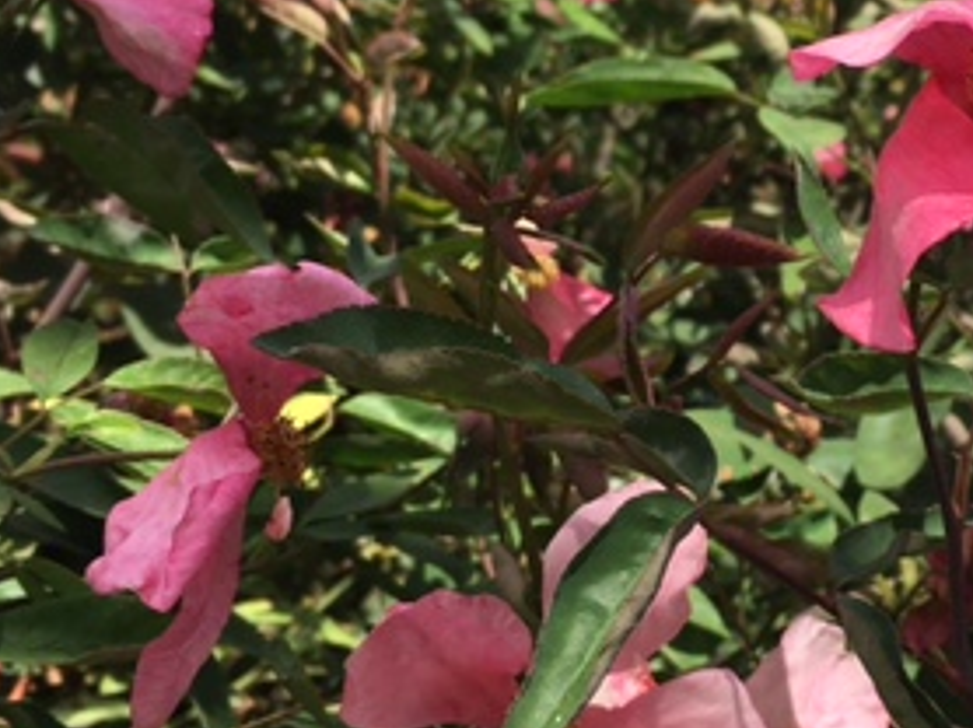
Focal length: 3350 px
### what's the real distance the green leaf located at column 442, row 365 to the pointed leaflet located at column 593, row 621
Answer in meters. Leave out the unit.
0.034

### How long is the green leaf located at column 442, row 365 physically? Answer in meters. Leave out the unit.
0.042

